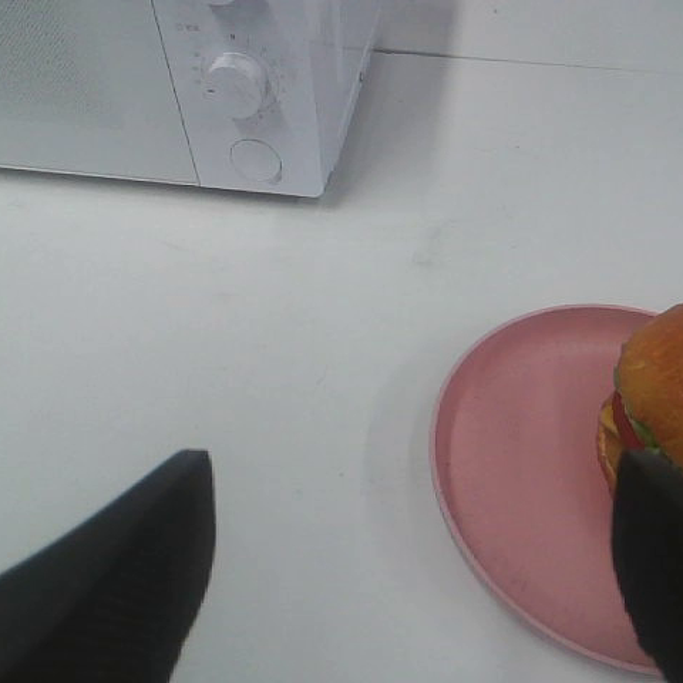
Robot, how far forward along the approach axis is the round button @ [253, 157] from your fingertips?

40.9 centimetres

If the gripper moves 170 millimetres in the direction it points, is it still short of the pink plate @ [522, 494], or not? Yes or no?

Yes

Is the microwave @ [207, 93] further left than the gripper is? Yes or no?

Yes

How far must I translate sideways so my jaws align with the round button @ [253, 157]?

Left by 10.7 centimetres

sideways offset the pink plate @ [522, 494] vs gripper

Right by 6.1 centimetres

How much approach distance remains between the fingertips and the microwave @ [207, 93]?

38.9 centimetres

